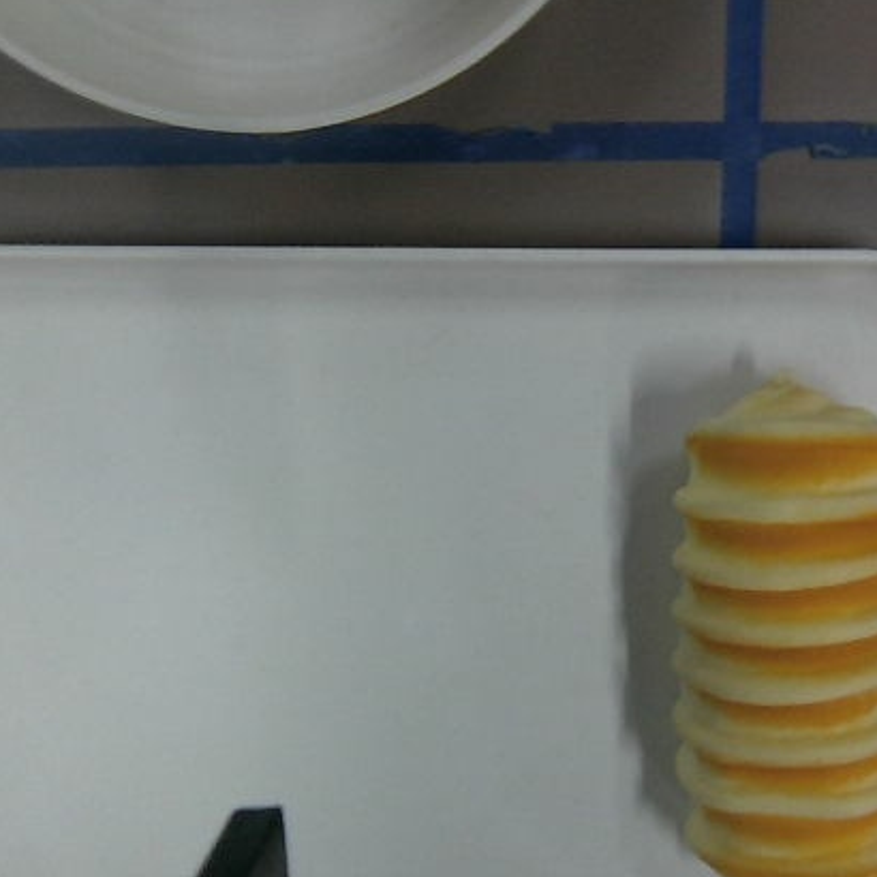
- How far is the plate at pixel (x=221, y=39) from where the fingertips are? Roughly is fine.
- 21 cm
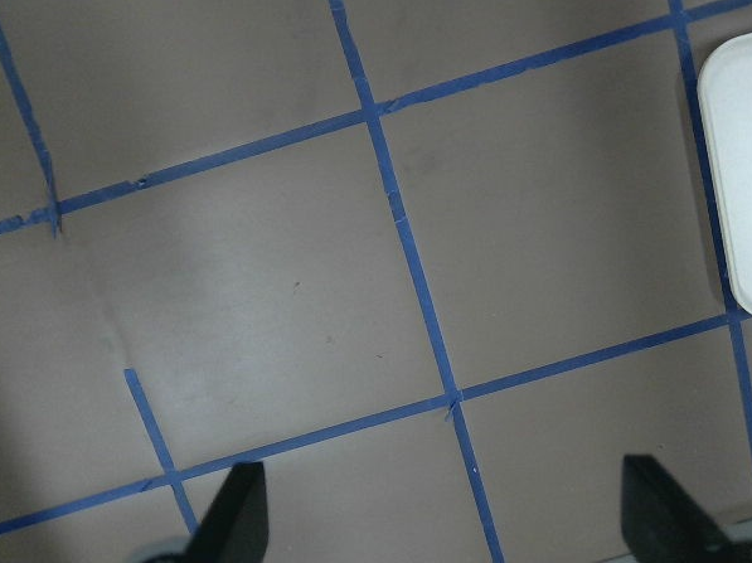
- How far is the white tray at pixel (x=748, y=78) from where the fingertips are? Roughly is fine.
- 42 cm
